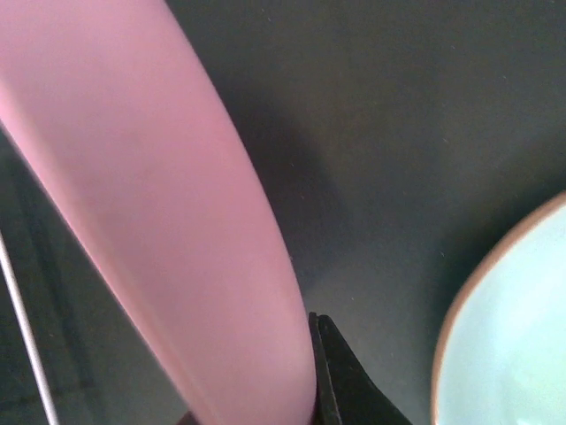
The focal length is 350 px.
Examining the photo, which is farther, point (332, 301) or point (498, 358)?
point (332, 301)

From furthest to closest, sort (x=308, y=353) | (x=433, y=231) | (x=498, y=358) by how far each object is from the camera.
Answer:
(x=433, y=231)
(x=498, y=358)
(x=308, y=353)

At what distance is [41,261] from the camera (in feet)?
0.677

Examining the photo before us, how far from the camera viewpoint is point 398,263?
6.38 inches

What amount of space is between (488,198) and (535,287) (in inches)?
1.60

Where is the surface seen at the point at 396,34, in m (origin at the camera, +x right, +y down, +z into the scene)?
(0.054, -0.082, 0.157)

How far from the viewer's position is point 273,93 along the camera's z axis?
6.71 inches

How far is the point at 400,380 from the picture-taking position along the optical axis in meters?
0.164

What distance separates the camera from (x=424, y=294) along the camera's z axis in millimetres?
160

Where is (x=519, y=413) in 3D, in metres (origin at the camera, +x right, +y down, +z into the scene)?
(0.097, 0.080, 0.138)

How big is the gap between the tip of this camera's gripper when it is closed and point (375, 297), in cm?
8.2

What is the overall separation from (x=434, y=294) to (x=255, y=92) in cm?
12.9

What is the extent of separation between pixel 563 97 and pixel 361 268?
11.2cm

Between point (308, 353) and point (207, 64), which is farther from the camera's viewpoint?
point (207, 64)

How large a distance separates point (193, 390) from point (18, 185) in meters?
0.214

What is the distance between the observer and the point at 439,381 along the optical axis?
13.8cm

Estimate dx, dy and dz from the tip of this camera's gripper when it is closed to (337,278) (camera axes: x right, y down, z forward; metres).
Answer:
(0.025, -0.002, 0.073)

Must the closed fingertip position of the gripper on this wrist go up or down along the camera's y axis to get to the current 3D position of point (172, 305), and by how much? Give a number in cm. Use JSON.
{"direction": "up", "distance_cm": 1.8}

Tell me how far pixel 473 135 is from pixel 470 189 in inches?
0.94

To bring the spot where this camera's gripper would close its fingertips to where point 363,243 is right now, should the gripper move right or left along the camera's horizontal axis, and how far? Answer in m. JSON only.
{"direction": "right", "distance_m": 0.038}

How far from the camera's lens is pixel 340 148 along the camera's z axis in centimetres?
16.5

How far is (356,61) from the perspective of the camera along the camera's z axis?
161mm

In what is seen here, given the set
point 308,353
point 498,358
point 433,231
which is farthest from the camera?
point 433,231

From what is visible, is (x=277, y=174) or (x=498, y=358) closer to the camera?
(x=498, y=358)

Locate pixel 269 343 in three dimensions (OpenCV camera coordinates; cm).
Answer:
(-0.2, 2.5, 6.7)

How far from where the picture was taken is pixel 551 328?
0.436 ft

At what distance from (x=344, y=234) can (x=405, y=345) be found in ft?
0.197
